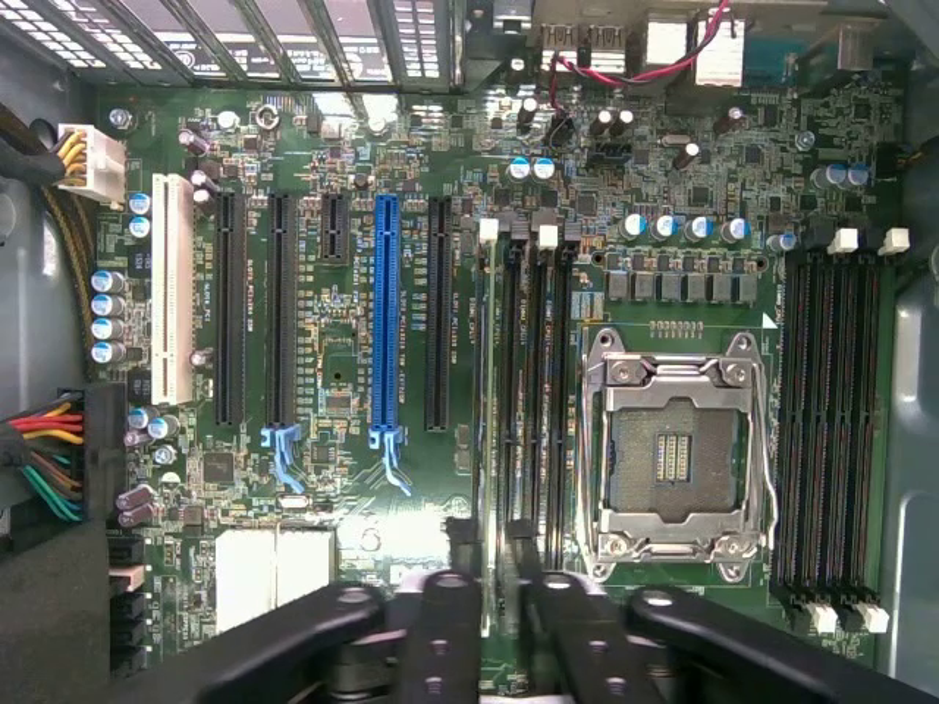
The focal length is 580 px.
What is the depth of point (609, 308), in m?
0.232
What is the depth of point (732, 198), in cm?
23.2
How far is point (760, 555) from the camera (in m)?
0.237
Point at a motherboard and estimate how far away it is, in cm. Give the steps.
Pixel: (408, 311)
Edge pixels: (129, 395), (889, 374)
Size in pixels = √((889 - 129)² + (395 - 374)²) = 760 px
Physical size ≈ 30.6 cm
Distance from the camera = focal length · physical size / size in pixels = 580 · 30.6 / 760 = 23.4 cm
